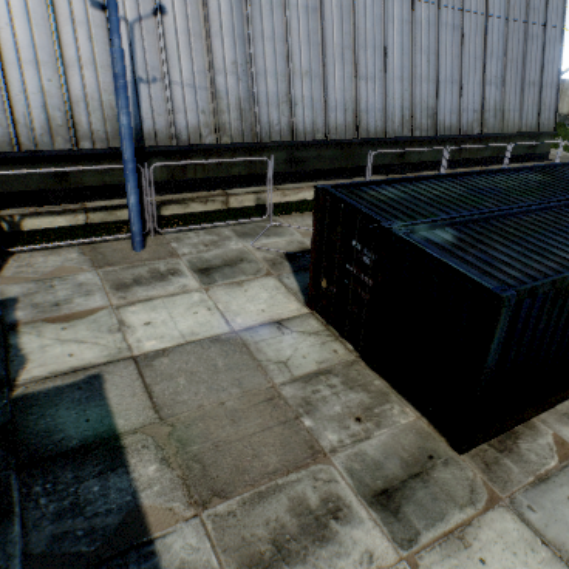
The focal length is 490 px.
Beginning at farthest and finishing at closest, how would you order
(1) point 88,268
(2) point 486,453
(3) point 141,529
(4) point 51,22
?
(4) point 51,22 → (1) point 88,268 → (2) point 486,453 → (3) point 141,529

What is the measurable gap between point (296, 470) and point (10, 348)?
6.17m

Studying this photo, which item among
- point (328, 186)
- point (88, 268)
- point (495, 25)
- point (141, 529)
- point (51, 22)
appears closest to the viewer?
point (141, 529)

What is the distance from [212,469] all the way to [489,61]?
22030 mm

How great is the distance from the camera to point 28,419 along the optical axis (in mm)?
8621

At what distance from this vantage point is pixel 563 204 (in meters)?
10.3

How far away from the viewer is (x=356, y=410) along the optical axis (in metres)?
8.79

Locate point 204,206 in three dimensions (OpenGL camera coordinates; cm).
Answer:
(-257, 266, -1725)

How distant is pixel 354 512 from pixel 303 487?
0.83 m

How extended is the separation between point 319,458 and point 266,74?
551 inches

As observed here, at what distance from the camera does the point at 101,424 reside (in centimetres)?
852

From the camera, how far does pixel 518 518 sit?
22.4 ft

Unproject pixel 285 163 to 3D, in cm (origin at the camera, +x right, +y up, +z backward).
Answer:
(14, 459, -1873)

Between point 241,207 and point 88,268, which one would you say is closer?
point 88,268

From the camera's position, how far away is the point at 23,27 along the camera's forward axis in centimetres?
1437

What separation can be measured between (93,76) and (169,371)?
33.3 feet

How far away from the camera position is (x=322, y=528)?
6792mm

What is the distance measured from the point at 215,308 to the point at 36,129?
8.05 m

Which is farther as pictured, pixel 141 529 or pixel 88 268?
pixel 88 268

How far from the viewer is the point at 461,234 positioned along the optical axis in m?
8.66

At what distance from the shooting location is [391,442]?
8111 millimetres

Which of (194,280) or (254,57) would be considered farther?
(254,57)

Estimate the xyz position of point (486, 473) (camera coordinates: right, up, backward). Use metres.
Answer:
(3.22, -3.00, -7.53)
